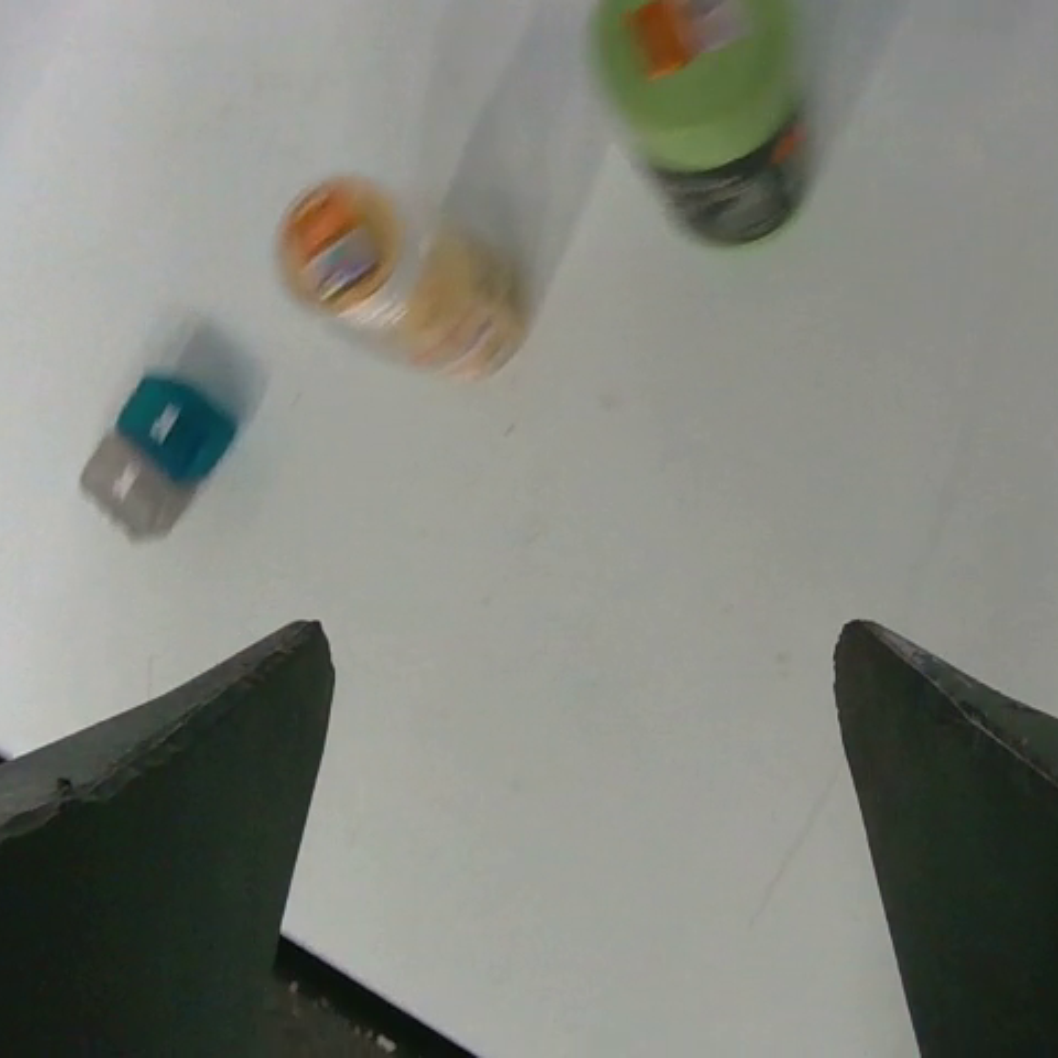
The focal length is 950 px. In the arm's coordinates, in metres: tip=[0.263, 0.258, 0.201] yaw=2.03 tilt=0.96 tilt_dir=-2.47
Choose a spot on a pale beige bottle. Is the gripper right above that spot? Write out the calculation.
Pale beige bottle: pixel (404, 281)
Going straight down, the gripper lands at: (737, 605)
Offset right in the image ≈ -0.080 m
Offset up in the image ≈ 0.092 m
Image right, in the arm's axes = (cos(yaw), sin(yaw)) = (cos(2.03), sin(2.03)) = (-0.443, 0.896)
Image up, in the arm's axes = (-sin(yaw), cos(yaw)) = (-0.896, -0.443)
Move = offset right * image right + offset up * image up = -0.080 * (-0.443, 0.896) + 0.092 * (-0.896, -0.443) = (-0.047, -0.112) m
New position = tip + move = (0.263, 0.258) + (-0.047, -0.112) = (0.216, 0.146) m
Length of the move = sqrt((-0.047)^2 + (-0.112)^2) = 0.121 m
Lined up (within 0.02 m)? 0.121 >= 0.02, so no
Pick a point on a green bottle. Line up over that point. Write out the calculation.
Green bottle: pixel (691, 56)
Going straight down, the gripper lands at: (737, 605)
Offset right in the image ≈ 0.004 m
Offset up in the image ≈ 0.133 m
Image right, in the arm's axes = (cos(yaw), sin(yaw)) = (cos(2.03), sin(2.03)) = (-0.443, 0.896)
Image up, in the arm's axes = (-sin(yaw), cos(yaw)) = (-0.896, -0.443)
Move = offset right * image right + offset up * image up = 0.004 * (-0.443, 0.896) + 0.133 * (-0.896, -0.443) = (-0.121, -0.055) m
New position = tip + move = (0.263, 0.258) + (-0.121, -0.055) = (0.142, 0.203) m
Length of the move = sqrt((-0.121)^2 + (-0.055)^2) = 0.133 m
Lined up to begin with (within 0.02 m)? 0.133 >= 0.02, so no
